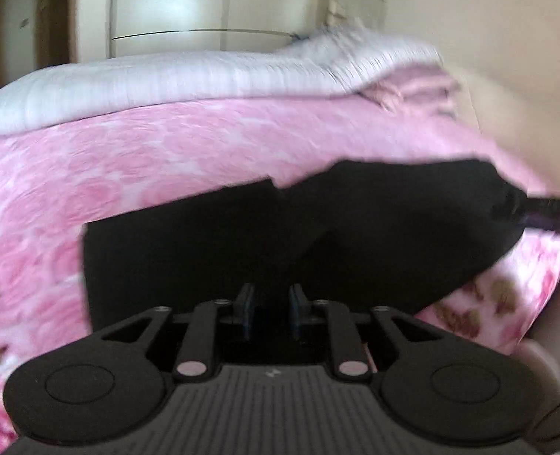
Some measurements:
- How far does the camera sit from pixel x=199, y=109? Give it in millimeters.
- 640 mm
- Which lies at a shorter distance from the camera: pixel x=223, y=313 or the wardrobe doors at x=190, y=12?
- pixel x=223, y=313
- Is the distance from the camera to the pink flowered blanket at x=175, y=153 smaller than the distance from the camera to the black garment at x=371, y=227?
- no
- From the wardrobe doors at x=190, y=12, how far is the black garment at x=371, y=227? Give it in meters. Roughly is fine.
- 2.18 m
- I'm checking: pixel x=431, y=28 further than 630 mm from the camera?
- yes
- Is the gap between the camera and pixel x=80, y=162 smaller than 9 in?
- no
